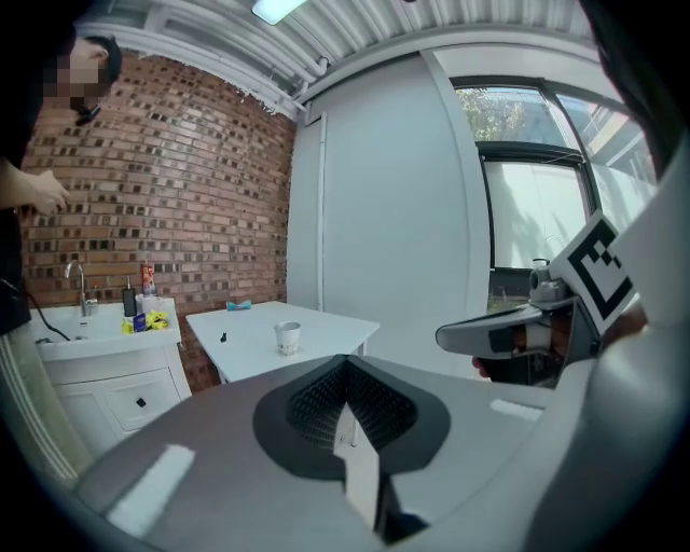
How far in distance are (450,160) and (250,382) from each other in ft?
3.426

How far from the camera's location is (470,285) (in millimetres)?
622

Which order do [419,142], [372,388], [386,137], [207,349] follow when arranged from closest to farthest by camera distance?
[372,388], [207,349], [419,142], [386,137]

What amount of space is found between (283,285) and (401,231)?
1007 millimetres

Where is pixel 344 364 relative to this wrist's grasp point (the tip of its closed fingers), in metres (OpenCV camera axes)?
(-0.007, 0.004, -0.015)

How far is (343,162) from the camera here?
99.2cm

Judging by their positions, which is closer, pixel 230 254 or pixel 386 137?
pixel 386 137

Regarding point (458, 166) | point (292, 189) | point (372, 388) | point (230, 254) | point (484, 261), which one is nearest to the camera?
point (372, 388)

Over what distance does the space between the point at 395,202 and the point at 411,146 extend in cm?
35.8

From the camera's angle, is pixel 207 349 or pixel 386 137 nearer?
pixel 207 349

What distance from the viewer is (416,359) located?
30.99 inches

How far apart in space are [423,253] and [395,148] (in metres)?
0.651

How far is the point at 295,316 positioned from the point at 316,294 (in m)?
0.355

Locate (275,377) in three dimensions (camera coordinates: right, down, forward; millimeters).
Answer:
(-34, 51, 69)

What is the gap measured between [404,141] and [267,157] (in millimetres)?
1039

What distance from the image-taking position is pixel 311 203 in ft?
3.831

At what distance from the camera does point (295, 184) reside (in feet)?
4.127

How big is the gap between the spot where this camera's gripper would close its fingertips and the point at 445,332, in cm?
9.6

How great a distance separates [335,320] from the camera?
0.755 m

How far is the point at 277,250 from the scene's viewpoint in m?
1.257

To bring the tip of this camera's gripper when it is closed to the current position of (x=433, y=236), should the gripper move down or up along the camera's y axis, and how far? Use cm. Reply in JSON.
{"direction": "up", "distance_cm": 24.1}

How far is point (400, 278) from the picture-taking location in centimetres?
83.0

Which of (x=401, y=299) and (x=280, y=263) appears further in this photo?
(x=280, y=263)

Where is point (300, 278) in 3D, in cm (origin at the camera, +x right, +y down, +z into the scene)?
(-33.9, 3.1, 124.8)

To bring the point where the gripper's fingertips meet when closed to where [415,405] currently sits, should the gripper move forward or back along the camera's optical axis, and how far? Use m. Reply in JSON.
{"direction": "back", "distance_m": 0.063}

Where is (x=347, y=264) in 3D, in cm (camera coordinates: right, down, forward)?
(2.6, -6.3, 100.7)

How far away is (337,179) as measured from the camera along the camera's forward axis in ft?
3.351
